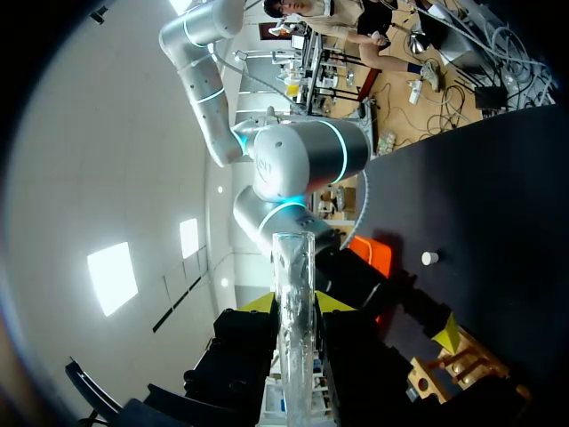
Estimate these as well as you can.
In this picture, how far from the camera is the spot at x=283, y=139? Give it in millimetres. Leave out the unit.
197
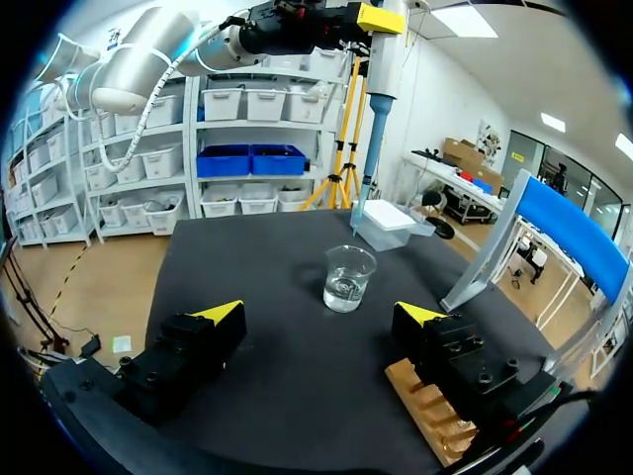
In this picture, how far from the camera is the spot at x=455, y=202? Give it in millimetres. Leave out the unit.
2750
